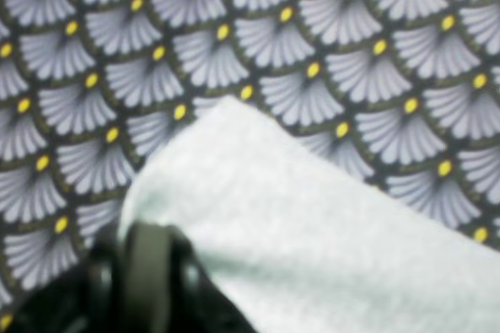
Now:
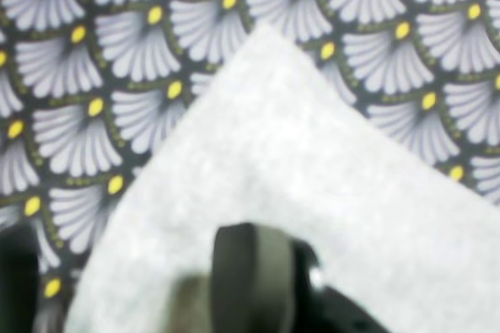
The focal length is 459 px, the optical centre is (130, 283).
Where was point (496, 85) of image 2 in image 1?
[474, 86]
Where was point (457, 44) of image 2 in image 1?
[433, 53]
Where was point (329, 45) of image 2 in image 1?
[313, 65]
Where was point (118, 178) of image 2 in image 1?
hidden
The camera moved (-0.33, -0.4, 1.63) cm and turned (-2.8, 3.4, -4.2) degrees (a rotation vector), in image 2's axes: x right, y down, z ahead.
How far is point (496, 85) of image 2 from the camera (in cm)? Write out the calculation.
Match in image 1: (474, 86)
Lens distortion: small
Corrected for the turn = (474, 86) rotated by (2.8, -3.4, 4.2) degrees = (453, 92)
Parallax in x = 453 - 496 = -43 px
Pixels from centre = 453 - 130 = 323 px
Depth = (focal length * move right - pixels from centre * move ahead) / parallax = (459 * (-0.33) - 323 * 1.63) / (-43) = (-151.47 - 526.49) / (-43) = -677.96 / (-43) = 15.8 cm
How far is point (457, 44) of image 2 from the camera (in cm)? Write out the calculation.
Match in image 1: (433, 53)
Lens distortion: small
Corrected for the turn = (433, 53) rotated by (2.8, -3.4, 4.2) degrees = (418, 55)
Parallax in x = 418 - 457 = -39 px
Pixels from centre = 418 - 130 = 288 px
Depth = (focal length * move right - pixels from centre * move ahead) / parallax = (459 * (-0.33) - 288 * 1.63) / (-39) = (-151.47 - 469.44) / (-39) = -620.91 / (-39) = 15.9 cm
